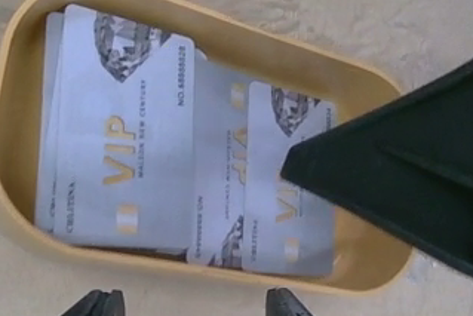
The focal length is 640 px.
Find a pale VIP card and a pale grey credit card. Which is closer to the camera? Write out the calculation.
Pale VIP card: at (126, 63), depth ≈ 24.5 cm
Pale grey credit card: at (223, 85), depth ≈ 27.1 cm
Depths: 24.5 < 27.1
Closer to the camera: pale VIP card
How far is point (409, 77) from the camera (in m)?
0.354
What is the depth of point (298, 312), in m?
0.123
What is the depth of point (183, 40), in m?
0.259
